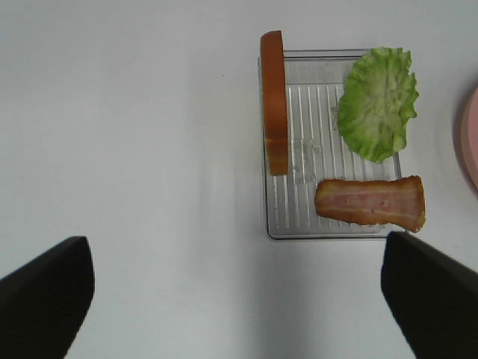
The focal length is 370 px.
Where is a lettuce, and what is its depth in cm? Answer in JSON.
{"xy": [376, 104], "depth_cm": 39.0}
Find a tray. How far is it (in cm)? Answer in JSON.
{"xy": [316, 74], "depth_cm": 42.0}
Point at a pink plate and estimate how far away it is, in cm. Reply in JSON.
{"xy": [470, 119], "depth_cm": 40.2}
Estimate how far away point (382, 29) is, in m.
0.46
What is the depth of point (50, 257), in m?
0.10
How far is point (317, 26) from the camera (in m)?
0.45
